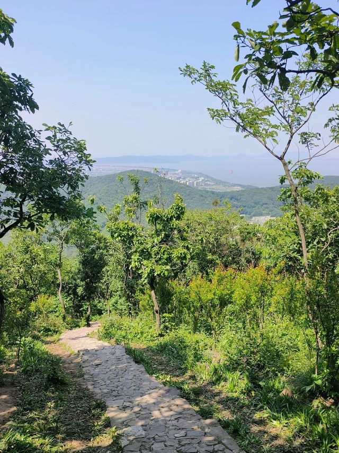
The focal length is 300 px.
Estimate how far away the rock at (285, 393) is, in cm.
461.3
